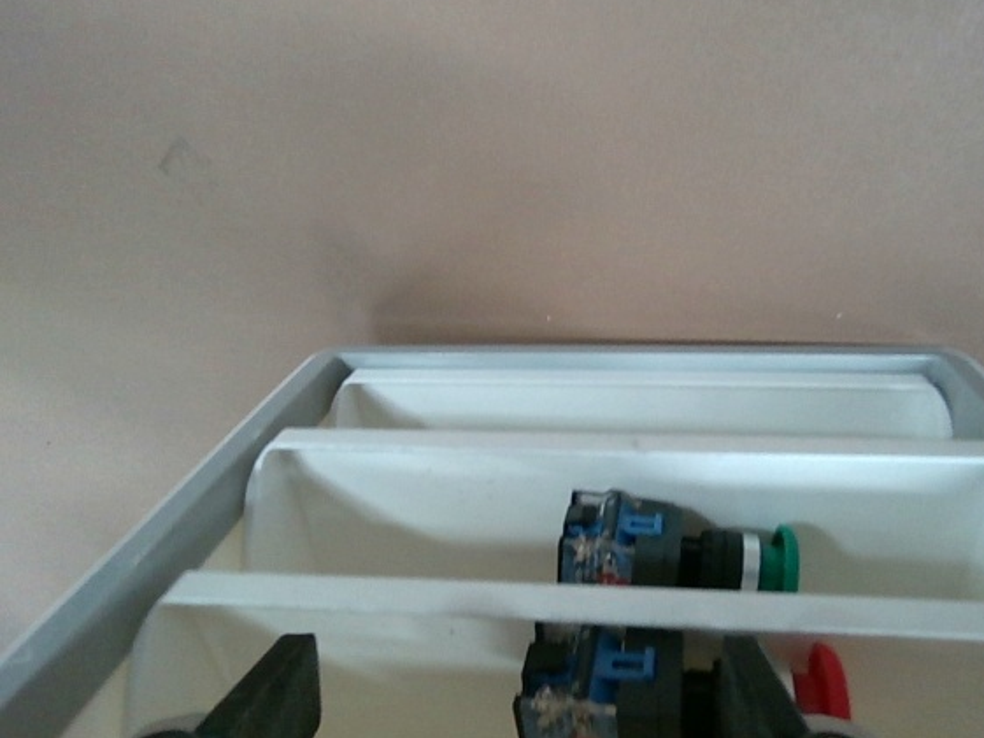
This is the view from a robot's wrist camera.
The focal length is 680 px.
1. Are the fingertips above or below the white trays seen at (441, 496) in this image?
Below
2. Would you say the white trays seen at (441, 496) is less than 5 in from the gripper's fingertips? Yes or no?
Yes
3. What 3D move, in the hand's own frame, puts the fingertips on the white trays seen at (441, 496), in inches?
left 1.4, up 1.0 and forward 3.3
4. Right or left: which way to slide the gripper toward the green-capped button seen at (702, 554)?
right
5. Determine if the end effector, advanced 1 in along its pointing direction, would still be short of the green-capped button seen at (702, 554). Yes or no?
Yes
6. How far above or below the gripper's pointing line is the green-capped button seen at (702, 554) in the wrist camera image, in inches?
up 0.5
